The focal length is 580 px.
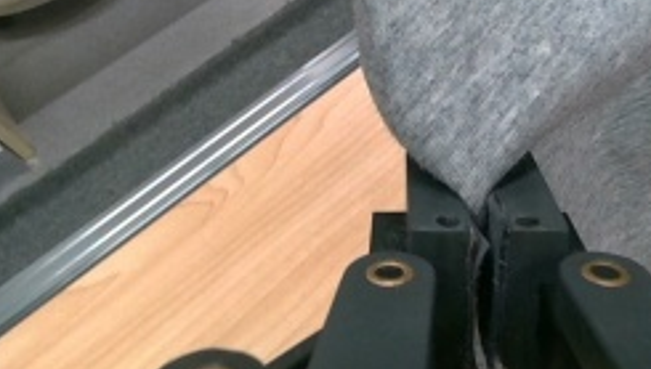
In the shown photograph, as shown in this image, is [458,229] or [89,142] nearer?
[458,229]

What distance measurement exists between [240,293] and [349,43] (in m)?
1.012

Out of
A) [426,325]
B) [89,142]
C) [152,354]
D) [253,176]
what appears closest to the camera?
[426,325]

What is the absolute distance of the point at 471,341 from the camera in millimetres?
85

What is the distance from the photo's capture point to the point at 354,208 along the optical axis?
1.178 ft

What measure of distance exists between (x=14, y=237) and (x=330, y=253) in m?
1.092

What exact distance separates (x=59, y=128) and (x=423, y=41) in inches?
56.57

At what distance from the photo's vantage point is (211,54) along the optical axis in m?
1.385

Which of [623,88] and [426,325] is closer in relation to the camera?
[426,325]

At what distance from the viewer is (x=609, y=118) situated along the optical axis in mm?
114

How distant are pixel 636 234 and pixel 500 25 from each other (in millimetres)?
84

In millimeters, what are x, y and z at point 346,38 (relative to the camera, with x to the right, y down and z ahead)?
(50, -332, 1292)

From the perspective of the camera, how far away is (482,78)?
0.286ft

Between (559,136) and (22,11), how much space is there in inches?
73.19

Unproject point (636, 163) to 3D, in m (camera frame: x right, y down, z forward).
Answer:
(0.072, -0.005, 0.125)

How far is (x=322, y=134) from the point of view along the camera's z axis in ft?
1.308

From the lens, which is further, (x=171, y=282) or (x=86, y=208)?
(x=86, y=208)

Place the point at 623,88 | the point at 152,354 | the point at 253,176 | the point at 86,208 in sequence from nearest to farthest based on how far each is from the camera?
the point at 623,88
the point at 152,354
the point at 253,176
the point at 86,208

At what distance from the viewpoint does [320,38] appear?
1319 millimetres

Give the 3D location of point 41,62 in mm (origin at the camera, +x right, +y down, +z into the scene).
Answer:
(-711, -313, 1539)

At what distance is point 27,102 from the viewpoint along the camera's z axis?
1463 mm

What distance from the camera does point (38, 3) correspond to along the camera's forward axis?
1586 mm
